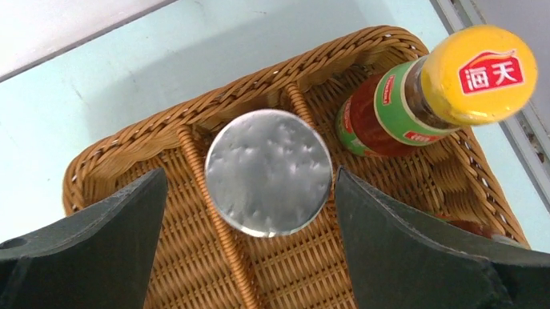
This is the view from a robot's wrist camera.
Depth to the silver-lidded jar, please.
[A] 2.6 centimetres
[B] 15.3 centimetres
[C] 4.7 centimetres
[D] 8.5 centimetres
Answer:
B
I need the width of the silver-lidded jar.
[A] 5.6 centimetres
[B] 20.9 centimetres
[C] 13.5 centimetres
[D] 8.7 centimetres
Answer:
A
